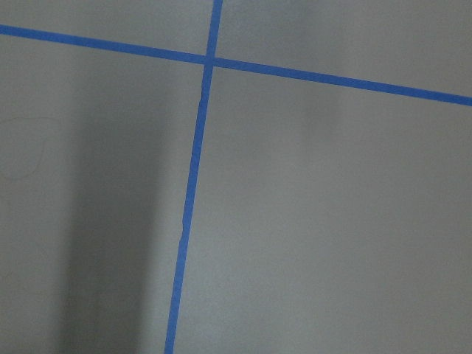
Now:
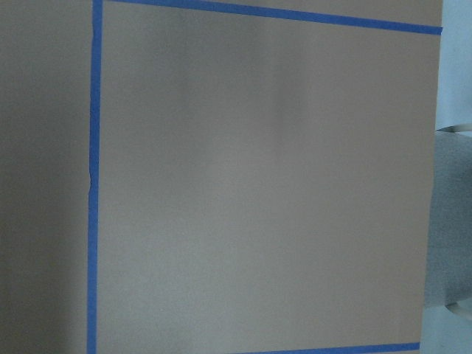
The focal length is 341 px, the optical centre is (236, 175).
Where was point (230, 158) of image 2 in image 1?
[314, 222]
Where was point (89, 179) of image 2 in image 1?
[181, 229]
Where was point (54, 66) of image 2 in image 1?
[163, 123]
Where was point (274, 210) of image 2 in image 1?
[352, 278]
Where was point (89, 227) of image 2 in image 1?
[176, 274]
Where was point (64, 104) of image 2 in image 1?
[168, 158]
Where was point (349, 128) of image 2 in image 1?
[437, 203]
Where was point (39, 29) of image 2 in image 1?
[154, 88]
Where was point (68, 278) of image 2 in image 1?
[151, 319]
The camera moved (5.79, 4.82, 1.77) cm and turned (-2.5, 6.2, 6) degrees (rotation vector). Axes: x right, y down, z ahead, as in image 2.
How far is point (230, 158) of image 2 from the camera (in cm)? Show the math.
In image 1: (314, 222)
Lens distortion: small
Corrected for the turn = (314, 222) rotated by (2.5, -6.2, -6) degrees = (279, 200)
Shift in x = 279 − 230 = 49 px
Pixels from centre = 279 − 236 = 43 px
Depth = (focal length × move right − pixels from centre × move ahead) ÷ shift = (341 × 5.79 − 43 × 1.77) ÷ 49 = (1974.39 − 76.11) ÷ 49 = 1898.28 ÷ 49 = 38.7 cm
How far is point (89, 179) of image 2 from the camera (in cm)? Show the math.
In image 1: (181, 229)
Lens distortion: small
Corrected for the turn = (181, 229) rotated by (2.5, -6.2, -6) degrees = (148, 222)
Shift in x = 148 − 89 = 59 px
Pixels from centre = 148 − 236 = -88 px
Depth = (focal length × move right − pixels from centre × move ahead) ÷ shift = (341 × 5.79 − (-88) × 1.77) ÷ 59 = (1974.39 − (-155.76)) ÷ 59 = 2130.15 ÷ 59 = 36.1 cm
